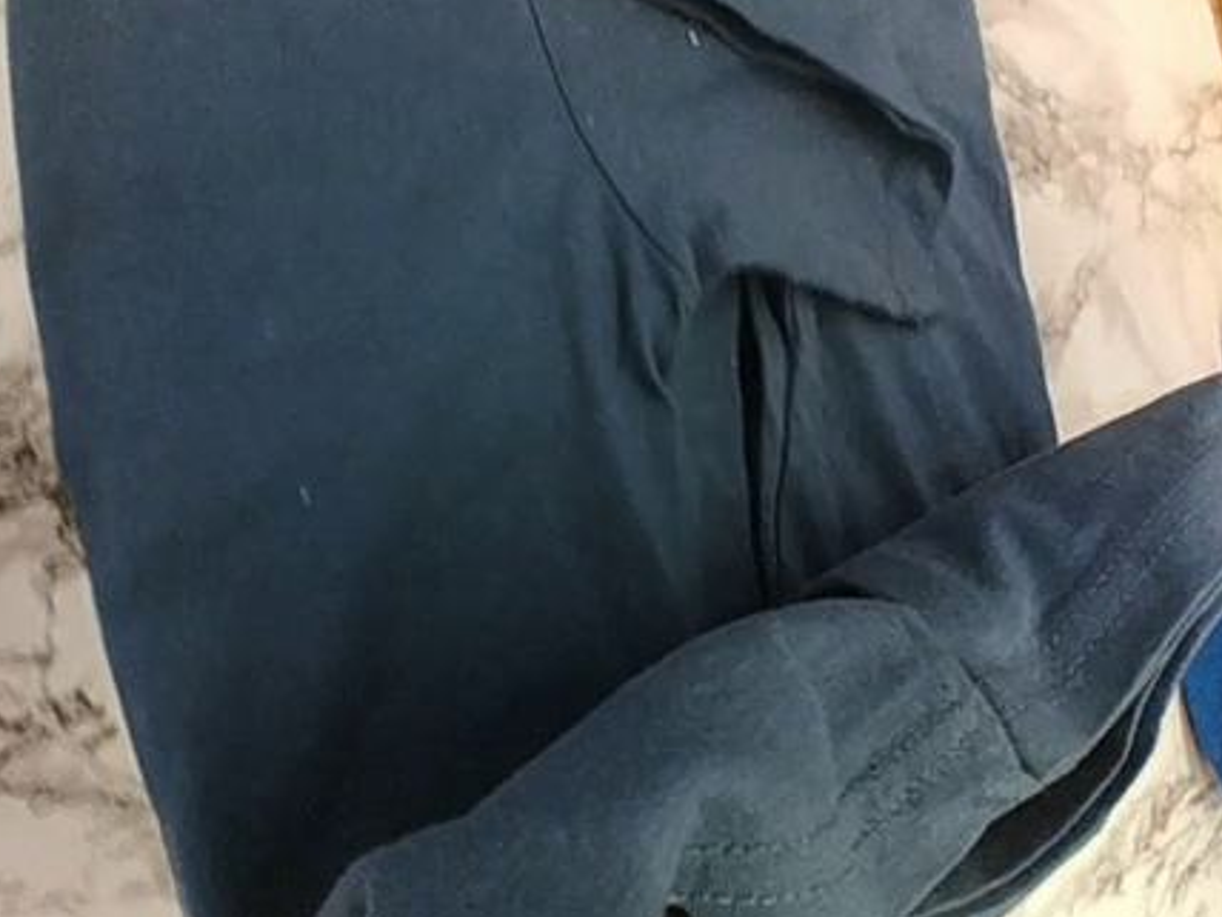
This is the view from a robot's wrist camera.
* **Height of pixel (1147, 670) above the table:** 0.10 m.
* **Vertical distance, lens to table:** 0.18 m.
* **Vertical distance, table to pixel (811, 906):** 0.09 m.
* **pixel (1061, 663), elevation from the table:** 0.09 m.
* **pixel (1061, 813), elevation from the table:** 0.09 m.
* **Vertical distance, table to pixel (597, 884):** 0.10 m.
